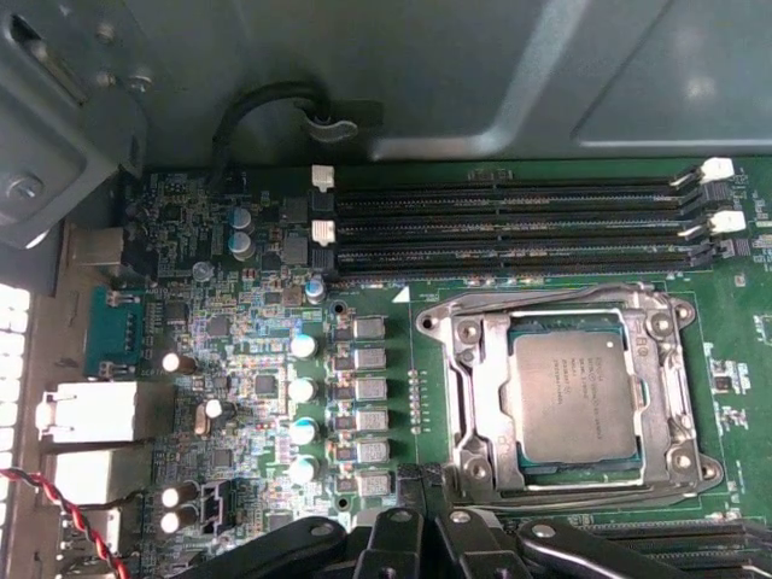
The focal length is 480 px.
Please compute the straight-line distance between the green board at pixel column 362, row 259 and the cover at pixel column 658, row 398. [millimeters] 114 mm
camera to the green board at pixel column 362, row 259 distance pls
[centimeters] 17.6 cm
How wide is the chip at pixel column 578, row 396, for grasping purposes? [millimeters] 43 mm
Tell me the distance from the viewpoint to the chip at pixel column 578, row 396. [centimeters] 16.1 cm
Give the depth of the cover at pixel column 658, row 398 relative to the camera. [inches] 6.4 in
